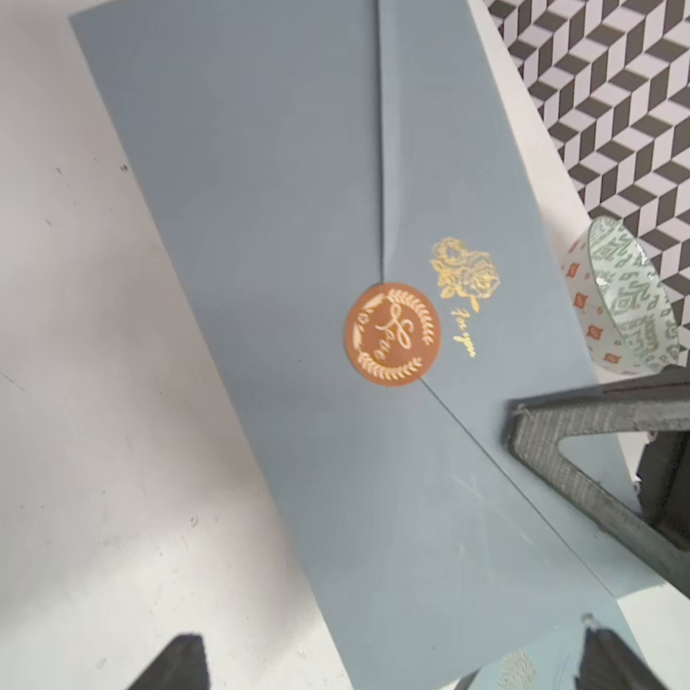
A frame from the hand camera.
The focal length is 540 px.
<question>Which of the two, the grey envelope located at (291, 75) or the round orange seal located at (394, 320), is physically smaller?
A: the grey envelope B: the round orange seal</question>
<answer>B</answer>
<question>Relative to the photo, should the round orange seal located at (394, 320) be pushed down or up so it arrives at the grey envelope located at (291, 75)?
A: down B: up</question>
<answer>B</answer>
